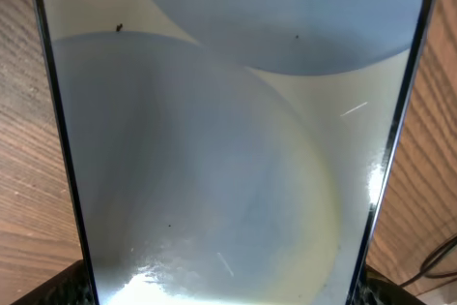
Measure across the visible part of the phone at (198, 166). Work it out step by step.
Actual size ~ 7.5 cm
Opposite edges: (66, 166), (389, 166)
Apparent size = 389 - 66 = 323 px
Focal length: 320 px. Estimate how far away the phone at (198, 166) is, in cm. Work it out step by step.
Distance from the camera = focal length * actual size / apparent size = 320 * 7.5 / 323 = 7.4 cm
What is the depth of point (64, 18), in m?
0.06
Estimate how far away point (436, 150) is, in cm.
21.8
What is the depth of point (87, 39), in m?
0.06
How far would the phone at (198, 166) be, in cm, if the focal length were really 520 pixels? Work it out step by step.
Distance from the camera = focal length * actual size / apparent size = 520 * 7.5 / 323 = 12.1 cm
